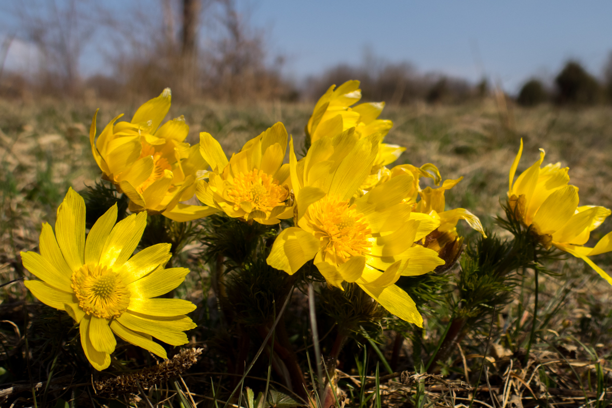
the brown plant debris at (147, 375) maximum length - 3 centimeters
breadth of the flower center at (339, 229) - 2 centimeters
depth to the brown plant debris at (147, 375) - 15 centimeters
